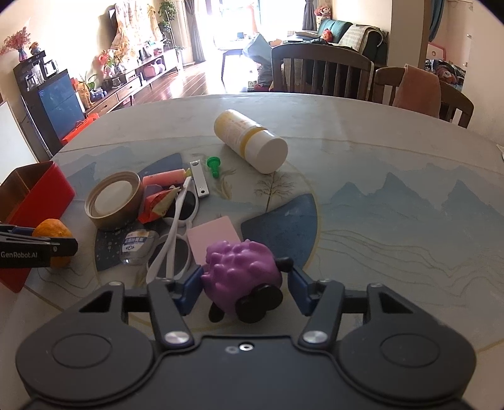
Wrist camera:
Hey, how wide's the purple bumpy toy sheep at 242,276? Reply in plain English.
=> To grasp the purple bumpy toy sheep at 242,276, the gripper must open about 45 millimeters.
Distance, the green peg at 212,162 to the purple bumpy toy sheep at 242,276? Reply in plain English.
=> Between the green peg at 212,162 and the purple bumpy toy sheep at 242,276, the distance is 184 millimeters.
